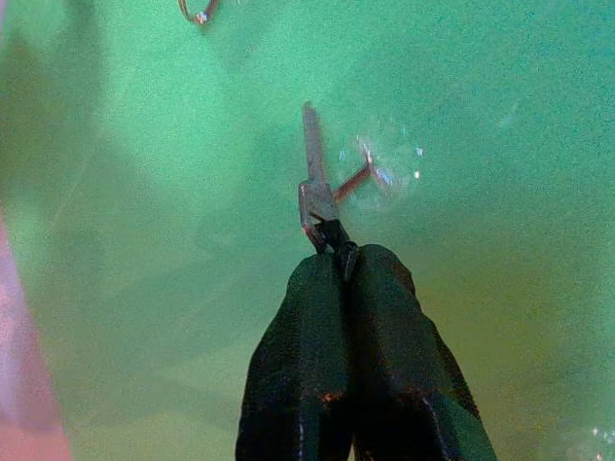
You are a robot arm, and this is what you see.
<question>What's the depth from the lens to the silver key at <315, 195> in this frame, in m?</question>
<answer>0.115 m</answer>
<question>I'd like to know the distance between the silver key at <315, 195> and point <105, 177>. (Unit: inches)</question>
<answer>5.4 in</answer>
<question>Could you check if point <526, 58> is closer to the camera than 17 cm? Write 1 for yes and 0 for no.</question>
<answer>1</answer>
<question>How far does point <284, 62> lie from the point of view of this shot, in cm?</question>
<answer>12.1 cm</answer>
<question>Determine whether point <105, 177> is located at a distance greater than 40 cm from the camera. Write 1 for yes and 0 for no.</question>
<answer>0</answer>
